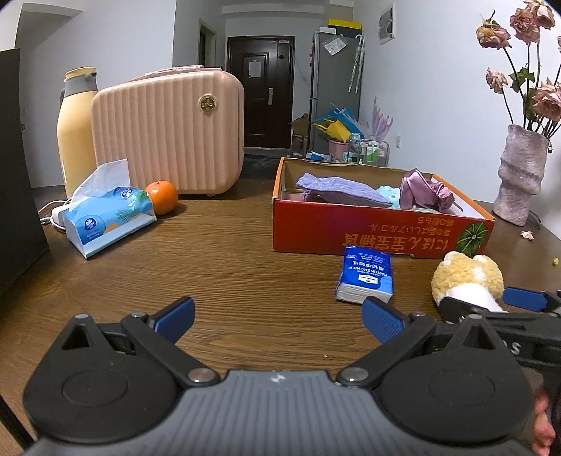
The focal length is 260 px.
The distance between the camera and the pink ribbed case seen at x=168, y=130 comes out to 40.7 centimetres.
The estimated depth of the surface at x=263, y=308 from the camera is 24.4 centimetres.
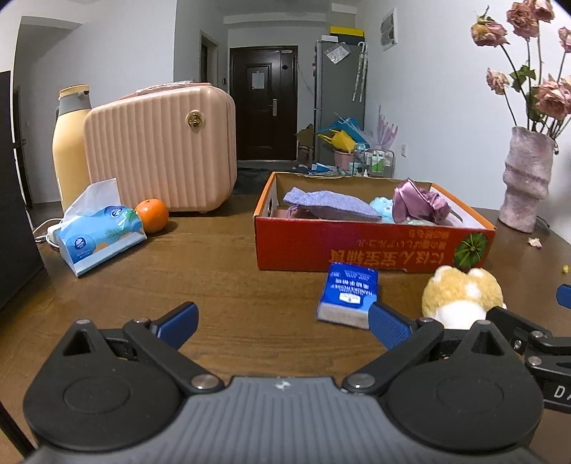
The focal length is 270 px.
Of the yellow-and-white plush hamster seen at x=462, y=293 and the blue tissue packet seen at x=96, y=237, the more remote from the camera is the blue tissue packet.
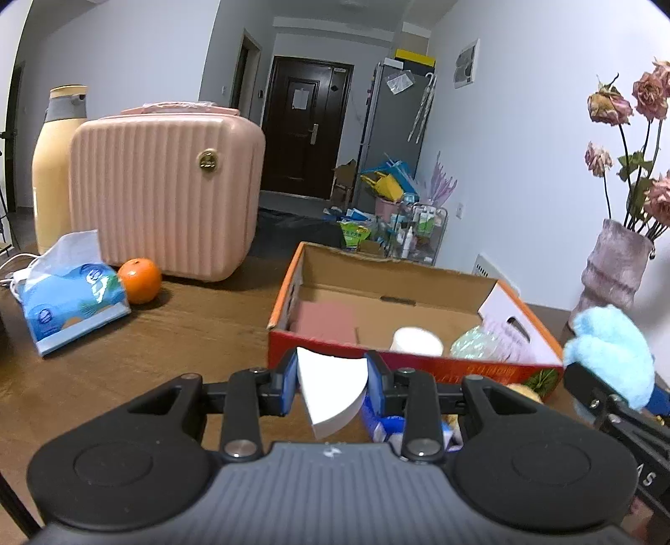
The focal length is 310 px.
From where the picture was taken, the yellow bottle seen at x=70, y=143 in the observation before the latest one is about 41.2 centimetres away.
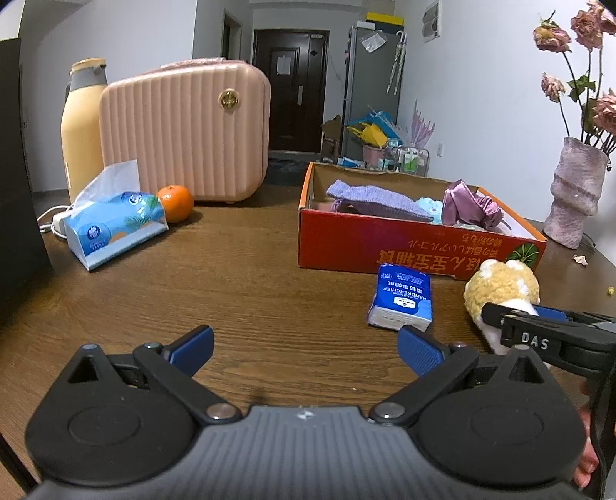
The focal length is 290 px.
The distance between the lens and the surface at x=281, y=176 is 123.9 centimetres.
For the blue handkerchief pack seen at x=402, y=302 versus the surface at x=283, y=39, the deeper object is the surface at x=283, y=39.
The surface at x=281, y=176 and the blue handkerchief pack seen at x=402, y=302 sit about 109.3 centimetres from each other.
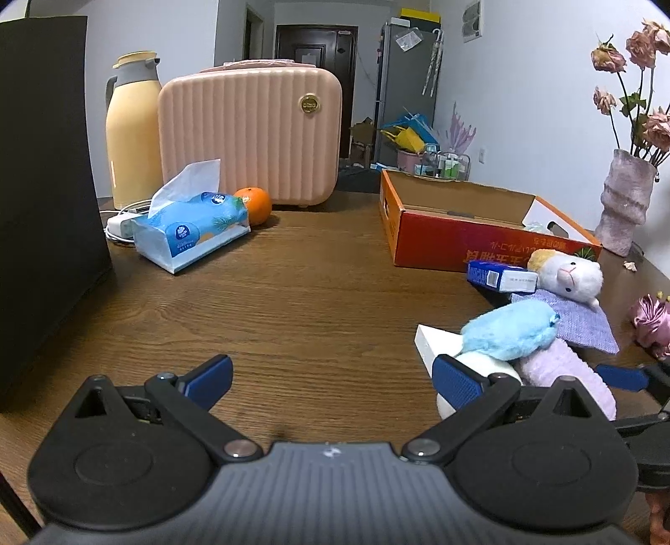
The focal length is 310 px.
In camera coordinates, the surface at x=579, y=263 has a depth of 24.9 centimetres.
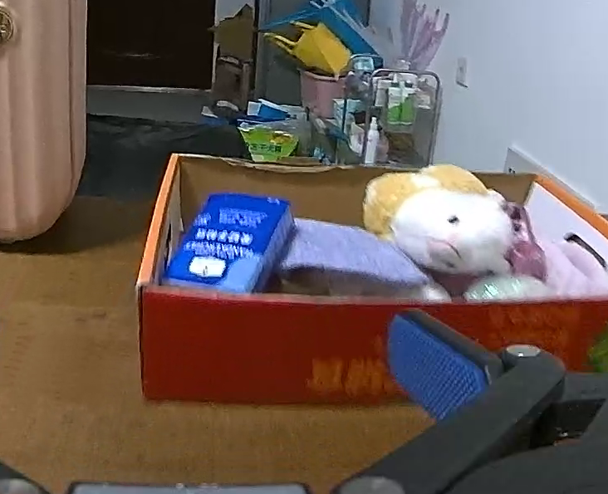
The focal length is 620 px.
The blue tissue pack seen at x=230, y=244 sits 34.4 centimetres from the camera.
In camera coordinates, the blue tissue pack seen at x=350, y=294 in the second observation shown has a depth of 24.3 centimetres.
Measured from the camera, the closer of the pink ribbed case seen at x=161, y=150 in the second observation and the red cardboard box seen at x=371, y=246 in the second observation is the red cardboard box.
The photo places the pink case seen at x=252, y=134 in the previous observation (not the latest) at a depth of 43.6 centimetres.
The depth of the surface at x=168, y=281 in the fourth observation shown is 28.5 centimetres.
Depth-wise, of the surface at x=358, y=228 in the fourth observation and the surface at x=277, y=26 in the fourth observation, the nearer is the surface at x=358, y=228 in the fourth observation.
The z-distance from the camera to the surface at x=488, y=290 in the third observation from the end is 21.4 centimetres.
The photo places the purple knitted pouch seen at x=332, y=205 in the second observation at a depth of 34.0 centimetres.
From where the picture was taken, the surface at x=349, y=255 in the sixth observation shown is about 35.5 centimetres away.
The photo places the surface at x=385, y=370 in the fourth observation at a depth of 20.7 centimetres.
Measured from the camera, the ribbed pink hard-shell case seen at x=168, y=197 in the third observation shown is 36.1 centimetres away.
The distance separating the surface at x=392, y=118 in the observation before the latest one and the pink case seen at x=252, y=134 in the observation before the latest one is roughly 268.8 centimetres.
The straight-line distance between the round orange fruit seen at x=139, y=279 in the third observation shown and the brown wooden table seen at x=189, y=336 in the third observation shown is 9.9 centimetres.
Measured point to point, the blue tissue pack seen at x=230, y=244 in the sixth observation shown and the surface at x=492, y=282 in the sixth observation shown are 16.1 centimetres apart.
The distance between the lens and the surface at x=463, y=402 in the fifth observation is 10.7 centimetres.
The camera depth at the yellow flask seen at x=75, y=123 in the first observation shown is 39.8 centimetres.
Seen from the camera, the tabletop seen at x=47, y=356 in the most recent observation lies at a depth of 34.0 centimetres.
